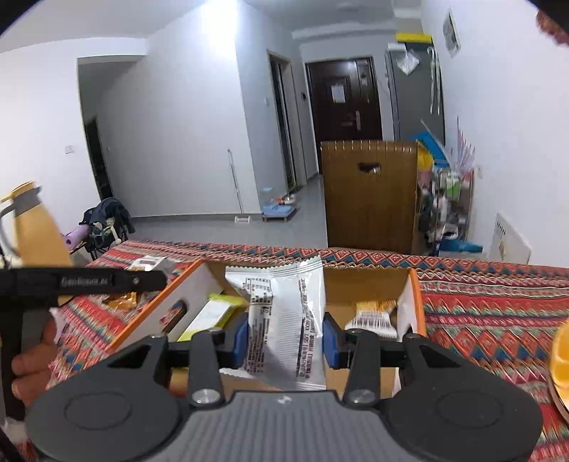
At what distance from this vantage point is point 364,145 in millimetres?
957

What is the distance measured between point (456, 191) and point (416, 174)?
0.81 m

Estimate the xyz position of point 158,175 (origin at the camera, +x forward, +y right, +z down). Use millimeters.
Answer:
(3169, -1733, -1101)

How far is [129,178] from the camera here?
341.7cm

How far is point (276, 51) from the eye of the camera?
284.1cm

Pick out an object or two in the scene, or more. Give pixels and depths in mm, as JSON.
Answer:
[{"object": "patterned cloth", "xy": [490, 313], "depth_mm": 295}, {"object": "striped pack", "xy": [373, 316], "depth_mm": 306}, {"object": "yellow-green pack", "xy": [209, 314], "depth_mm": 364}]

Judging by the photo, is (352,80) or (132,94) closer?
(132,94)

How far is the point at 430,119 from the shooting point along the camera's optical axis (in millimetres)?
2134

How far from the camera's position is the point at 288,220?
2826 millimetres

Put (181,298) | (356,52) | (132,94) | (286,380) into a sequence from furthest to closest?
(356,52), (132,94), (181,298), (286,380)

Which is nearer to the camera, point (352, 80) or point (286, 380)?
point (286, 380)

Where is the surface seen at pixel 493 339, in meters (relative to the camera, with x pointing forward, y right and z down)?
(0.256, 0.273, 0.109)

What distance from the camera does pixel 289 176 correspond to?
3651 millimetres

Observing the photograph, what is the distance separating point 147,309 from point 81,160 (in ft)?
9.06

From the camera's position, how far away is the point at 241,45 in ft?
6.95

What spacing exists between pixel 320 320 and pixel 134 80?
4.00 metres

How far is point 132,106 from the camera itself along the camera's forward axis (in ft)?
9.06

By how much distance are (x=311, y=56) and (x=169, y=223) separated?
3586mm
